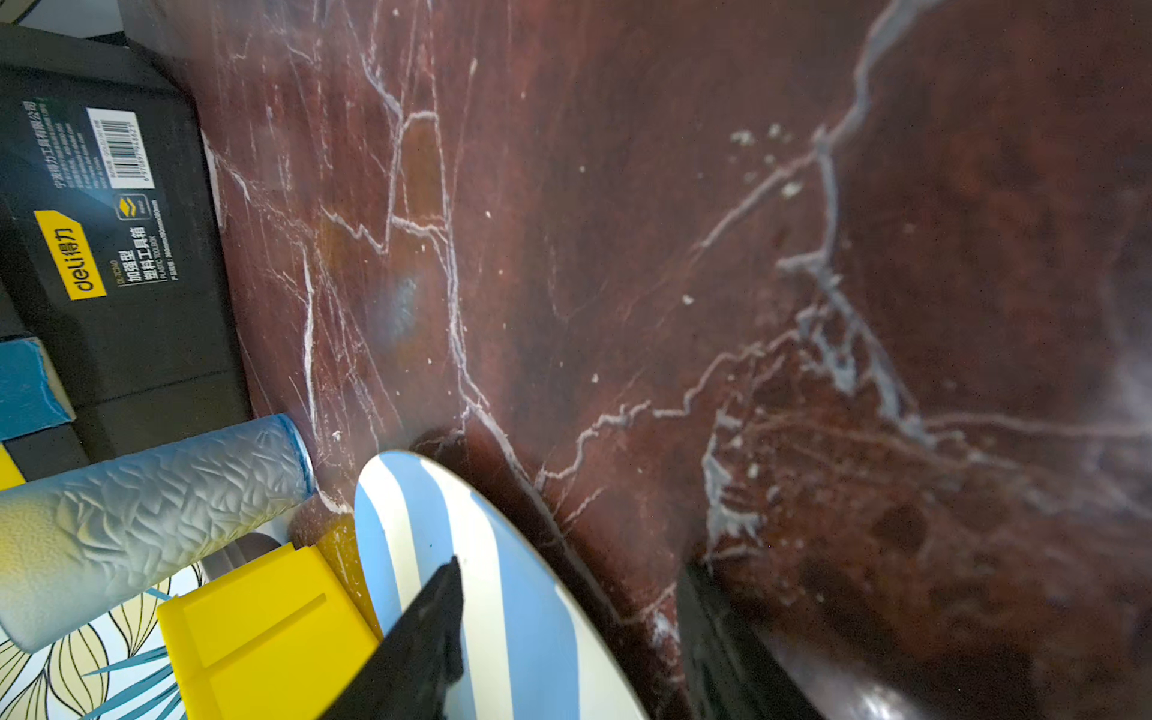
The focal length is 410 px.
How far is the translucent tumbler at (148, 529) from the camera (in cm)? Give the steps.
Actual size ~ 7.1 cm
Edge pixels: (110, 461), (173, 573)
Size in pixels = sqrt((173 - 110)**2 + (573 - 461)**2) = 129 px
Distance from the camera = focal length * actual size / size in pixels = 410 * 7.1 / 129 = 22.6 cm
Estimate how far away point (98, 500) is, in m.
0.22
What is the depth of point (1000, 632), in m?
0.06
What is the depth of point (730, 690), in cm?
6.6
